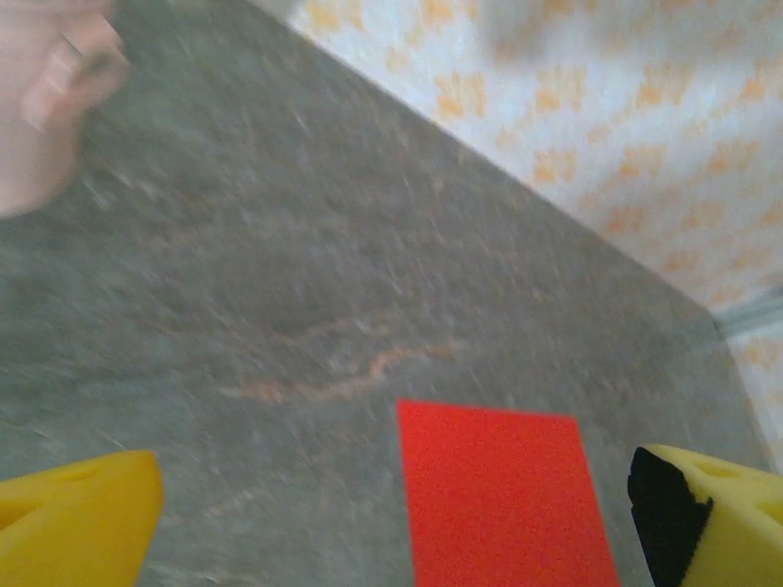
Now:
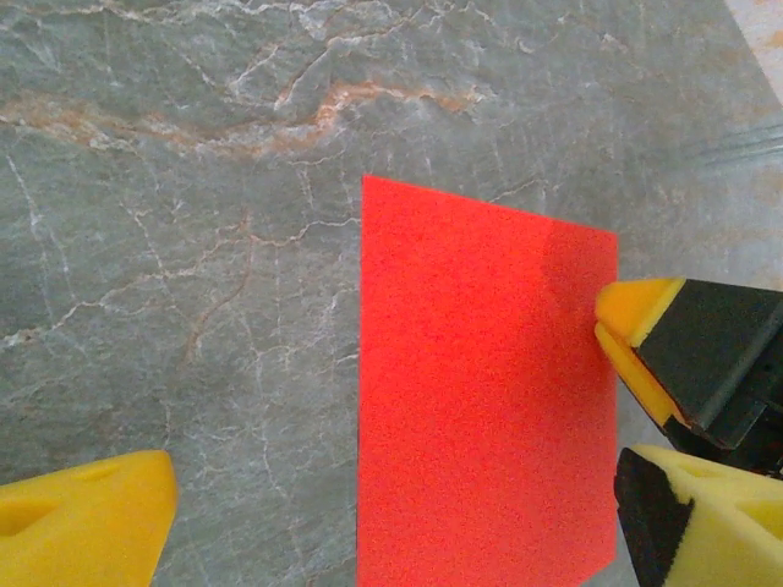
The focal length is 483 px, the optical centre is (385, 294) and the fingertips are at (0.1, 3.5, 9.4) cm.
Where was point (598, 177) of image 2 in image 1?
[551, 381]
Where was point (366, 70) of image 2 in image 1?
[392, 344]
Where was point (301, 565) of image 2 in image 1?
out of view
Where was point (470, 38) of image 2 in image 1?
[447, 315]
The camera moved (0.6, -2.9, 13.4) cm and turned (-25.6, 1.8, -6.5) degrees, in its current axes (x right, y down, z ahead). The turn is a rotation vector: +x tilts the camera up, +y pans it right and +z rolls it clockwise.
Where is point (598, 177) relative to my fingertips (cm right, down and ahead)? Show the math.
Same point in image 1: (551, 381)
Lens distortion: small
Without the rotation = (551, 381) rotated by (25.6, -1.8, 6.5) degrees = (537, 180)
Parallax in x = 537 − 598 = -61 px
Pixels from centre = 537 − 385 = 152 px
Depth = (focal length × move right − pixels from centre × move ahead) ÷ parallax = (483 × 0.6 − 152 × 13.4) ÷ (-61) = (289.8 − 2036.8) ÷ (-61) = -1747 ÷ (-61) = 28.6 cm
Right of the camera ≈ 12.8 cm
Down from the camera ≈ -7.0 cm
From the fingertips = (right, down, depth) − fingertips = (12.8, -7.0, 28.6) − (0.1, 3.5, 9.4) = (12.7, -10.5, 19.2) cm
Between the fingers? no
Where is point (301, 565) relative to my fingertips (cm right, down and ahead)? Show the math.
Same point in image 1: out of view, so can't triangulate
Depth ≈ 14.9 cm
Right of the camera = (x − centre x) × depth ÷ focal length = (301 − 385) × 14.9 ÷ 483 = -2.6 cm
Down from the camera = (y − centre y) × depth ÷ focal length = (565 − 294) × 14.9 ÷ 483 = 8.4 cm
From the fingertips = (right, down, depth) − fingertips = (-2.6, 8.4, 14.9) − (0.1, 3.5, 9.4) = (-2.7, 4.9, 5.5) cm
Between the fingers? no
